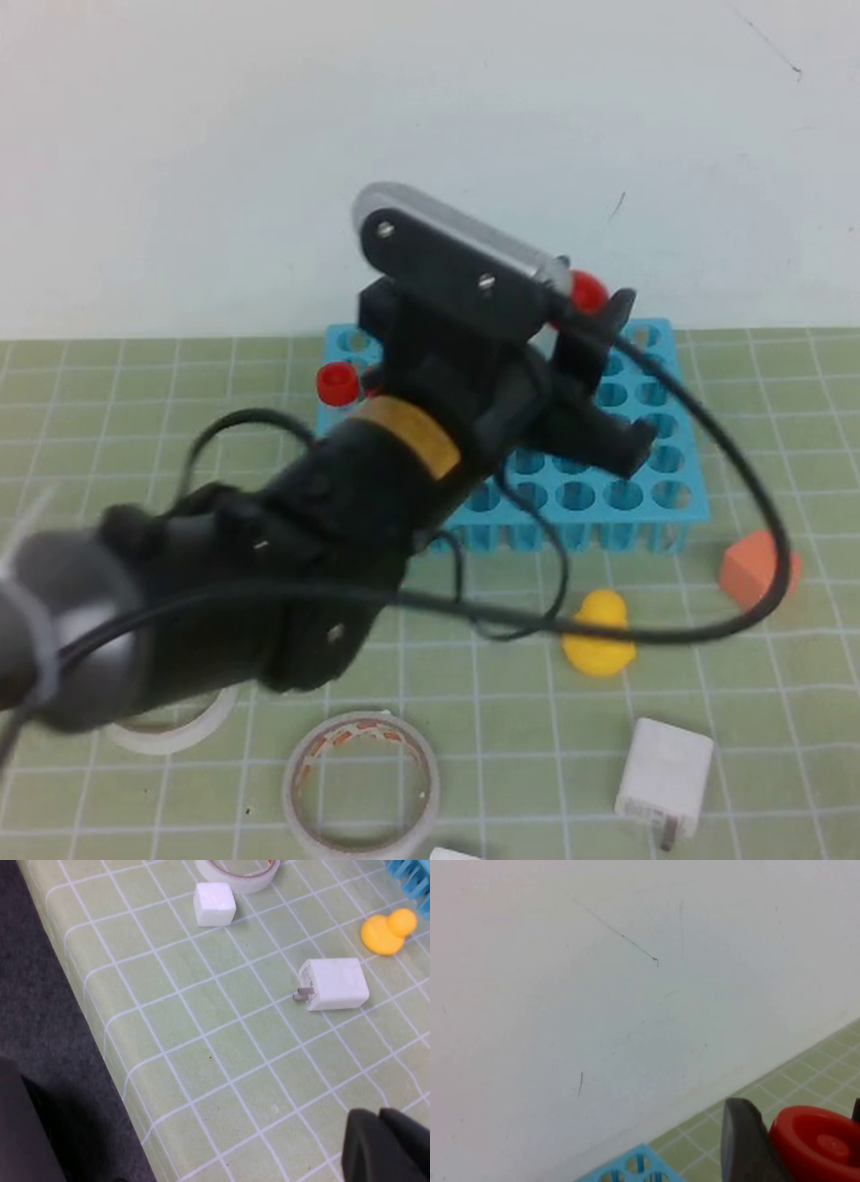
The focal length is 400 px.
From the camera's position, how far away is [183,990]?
0.366 m

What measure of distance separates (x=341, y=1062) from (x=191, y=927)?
191 mm

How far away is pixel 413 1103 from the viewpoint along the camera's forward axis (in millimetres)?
372

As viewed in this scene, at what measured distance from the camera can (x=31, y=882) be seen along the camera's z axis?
0.410 metres

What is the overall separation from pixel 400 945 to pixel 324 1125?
20.7 centimetres

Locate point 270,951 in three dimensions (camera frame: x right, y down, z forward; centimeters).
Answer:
(6.0, -7.4, 40.4)

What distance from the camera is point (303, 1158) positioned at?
33.0cm

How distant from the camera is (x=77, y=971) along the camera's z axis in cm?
36.6

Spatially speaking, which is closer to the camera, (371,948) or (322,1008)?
(322,1008)

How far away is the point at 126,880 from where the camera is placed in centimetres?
40.1

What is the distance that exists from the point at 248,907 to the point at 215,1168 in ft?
0.848

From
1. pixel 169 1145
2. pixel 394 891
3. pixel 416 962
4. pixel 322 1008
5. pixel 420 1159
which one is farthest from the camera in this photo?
pixel 394 891

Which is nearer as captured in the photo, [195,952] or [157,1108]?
[157,1108]

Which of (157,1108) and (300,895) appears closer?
(157,1108)

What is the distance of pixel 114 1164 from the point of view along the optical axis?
2.562 ft

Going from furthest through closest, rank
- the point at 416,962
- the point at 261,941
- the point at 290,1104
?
the point at 416,962 → the point at 261,941 → the point at 290,1104

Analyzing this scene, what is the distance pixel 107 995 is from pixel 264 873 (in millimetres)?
207

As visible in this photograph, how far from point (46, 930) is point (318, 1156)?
34.5cm

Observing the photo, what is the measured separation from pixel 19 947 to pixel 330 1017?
30.33 inches

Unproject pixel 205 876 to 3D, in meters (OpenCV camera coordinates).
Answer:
(-0.004, -0.155, 0.423)

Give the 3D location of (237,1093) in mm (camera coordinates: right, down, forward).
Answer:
(23, 57, 339)

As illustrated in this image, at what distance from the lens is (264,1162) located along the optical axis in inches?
12.65

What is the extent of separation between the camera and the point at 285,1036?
37.0cm
